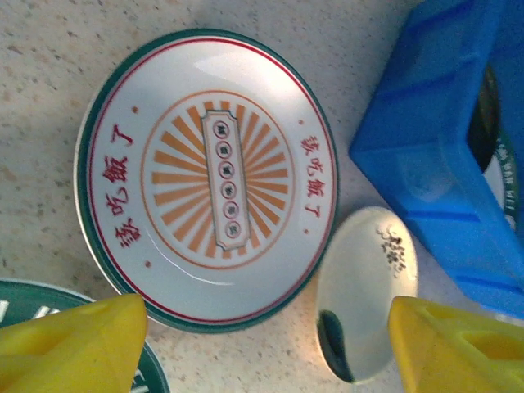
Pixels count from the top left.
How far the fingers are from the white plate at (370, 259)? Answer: About 9.2in.
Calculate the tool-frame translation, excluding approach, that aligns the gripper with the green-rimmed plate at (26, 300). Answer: Left: 3.9in, down: 1.0in.
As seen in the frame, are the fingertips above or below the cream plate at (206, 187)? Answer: Below.
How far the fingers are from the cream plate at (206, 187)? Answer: About 4.4in.
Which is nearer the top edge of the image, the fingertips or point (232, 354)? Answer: The fingertips.
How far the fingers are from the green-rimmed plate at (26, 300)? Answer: About 4.2in.
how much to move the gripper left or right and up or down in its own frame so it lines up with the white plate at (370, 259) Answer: Right: 3.9in, down: 4.7in.
